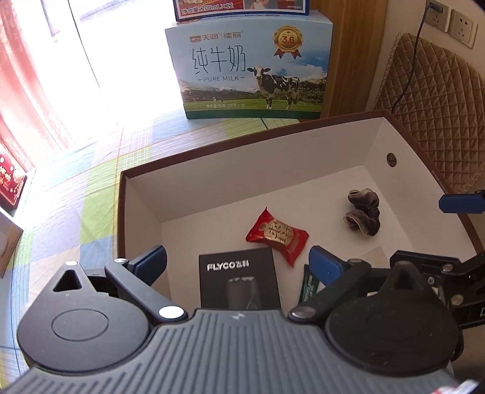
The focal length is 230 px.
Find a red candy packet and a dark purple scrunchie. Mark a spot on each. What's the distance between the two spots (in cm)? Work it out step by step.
Red candy packet: pixel (276, 236), depth ≈ 25.8 cm
Dark purple scrunchie: pixel (362, 216), depth ≈ 25.2 cm
Gap in the image plane ≈ 11.3 cm
Depth gap = 25.8 - 25.2 = 0.6 cm
Distance = √(gap in the image plane² + depth gap²) = √(11.3² + 0.6²) = 11.3 cm
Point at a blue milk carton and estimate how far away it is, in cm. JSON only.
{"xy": [251, 70], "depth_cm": 34.9}
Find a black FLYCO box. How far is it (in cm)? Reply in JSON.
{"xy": [239, 282], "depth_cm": 21.7}
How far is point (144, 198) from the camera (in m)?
0.258
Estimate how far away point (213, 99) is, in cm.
40.7
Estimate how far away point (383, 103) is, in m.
0.571
